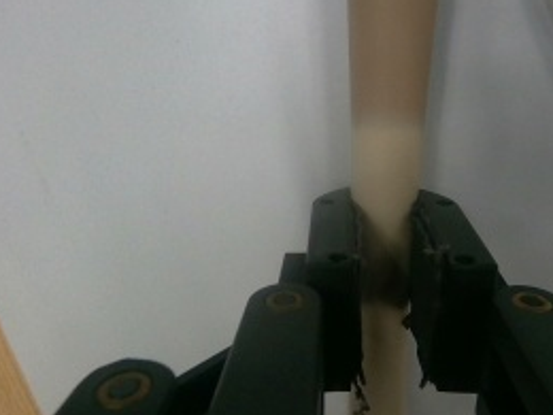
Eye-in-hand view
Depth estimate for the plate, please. not visible
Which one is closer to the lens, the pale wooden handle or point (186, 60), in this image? the pale wooden handle
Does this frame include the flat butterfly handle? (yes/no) no
